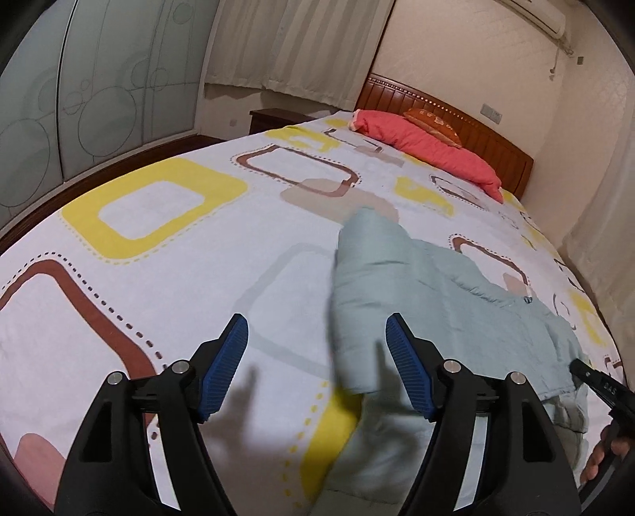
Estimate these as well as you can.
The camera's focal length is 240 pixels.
> Depth to point <487, 99>, please.
113.0 centimetres
> Could you figure out which of point <239, 327> and point <228, 403> is farther away?
point <228, 403>
> What's farther from the viewpoint: point <335, 425> or point <388, 83>?
point <388, 83>
> What is the true 3D distance from point <335, 425> to point <225, 416>?
7.7 centimetres
> Depth difference? point <118, 235> vs. point <225, 416>.
7.7 centimetres
> Q: distance between point <388, 83> and point <118, 235>?
174.4 centimetres
> what is distance between point <487, 99> and point <239, 327>
195.5 centimetres
